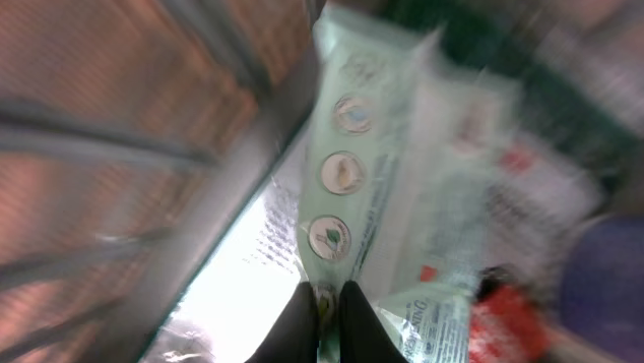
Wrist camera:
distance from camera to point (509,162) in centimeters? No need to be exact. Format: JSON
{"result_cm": 15}

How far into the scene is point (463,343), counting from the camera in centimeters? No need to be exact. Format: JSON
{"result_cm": 14}

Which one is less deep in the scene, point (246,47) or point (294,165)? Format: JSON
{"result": "point (246,47)"}

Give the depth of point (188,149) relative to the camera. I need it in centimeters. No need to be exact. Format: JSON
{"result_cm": 11}

